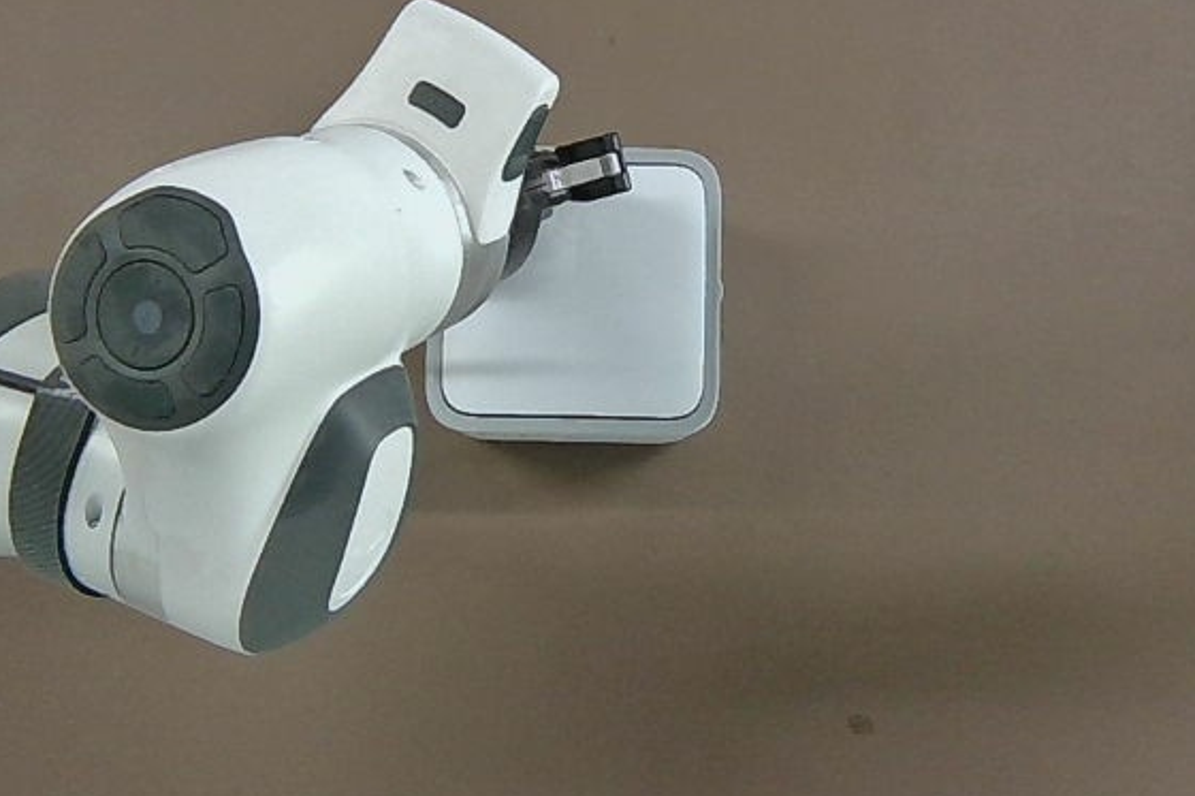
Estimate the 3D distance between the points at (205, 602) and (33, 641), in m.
0.425
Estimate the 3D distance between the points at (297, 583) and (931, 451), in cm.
48.3
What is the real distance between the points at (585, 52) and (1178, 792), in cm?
56.1
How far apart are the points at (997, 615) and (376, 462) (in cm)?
48.8
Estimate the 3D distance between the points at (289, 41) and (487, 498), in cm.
30.5
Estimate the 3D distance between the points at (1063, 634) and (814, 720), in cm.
15.6
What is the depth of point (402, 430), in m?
0.514
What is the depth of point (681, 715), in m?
0.850
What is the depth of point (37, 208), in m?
0.886
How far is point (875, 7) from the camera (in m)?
0.905
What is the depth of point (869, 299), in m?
0.885
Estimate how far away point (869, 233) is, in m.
0.888
